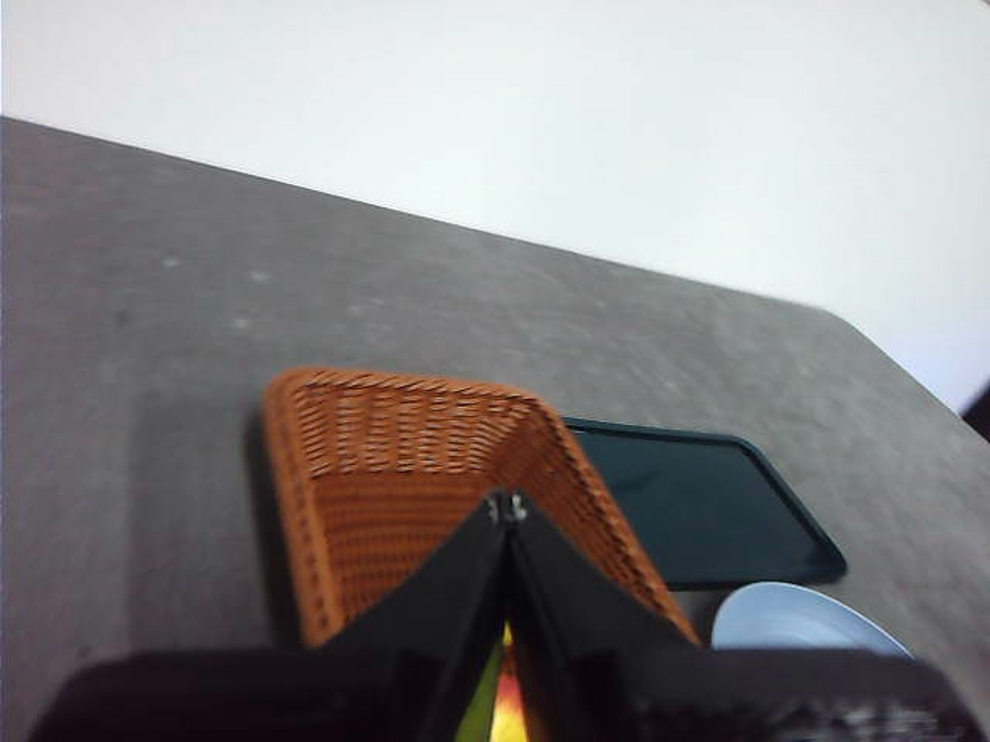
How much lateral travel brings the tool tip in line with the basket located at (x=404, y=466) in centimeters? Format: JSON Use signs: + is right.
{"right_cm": -6.6}

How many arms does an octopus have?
Eight

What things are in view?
Woven basket, dark tray, pale blue dish, gripper

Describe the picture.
A robot gripper reaches over an orange-brown woven basket on a grey surface, with a dark green tray and a pale blue round dish to the right.

